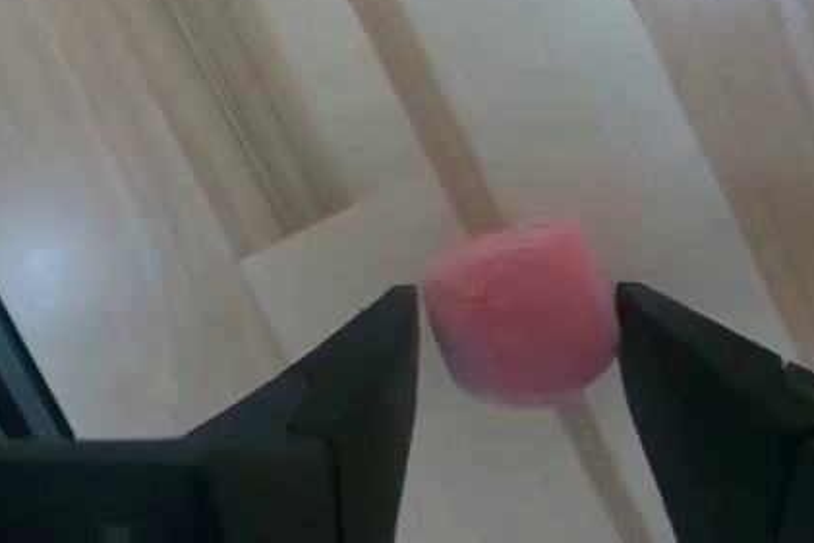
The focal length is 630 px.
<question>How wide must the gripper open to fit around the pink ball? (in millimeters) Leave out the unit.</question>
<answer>29</answer>
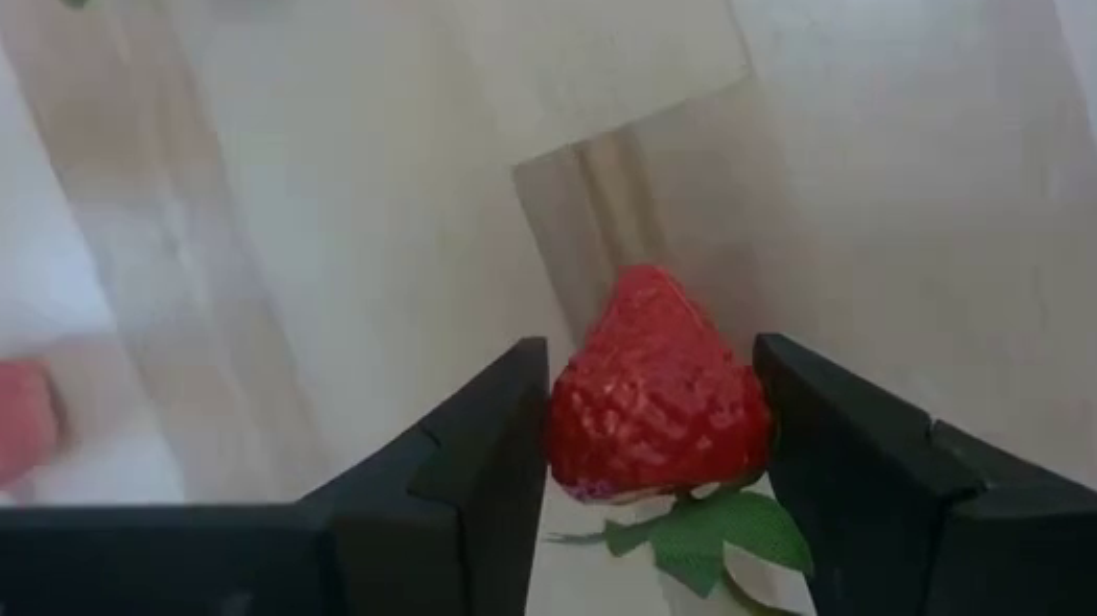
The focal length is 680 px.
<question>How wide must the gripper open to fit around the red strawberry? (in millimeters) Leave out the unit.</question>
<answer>27</answer>
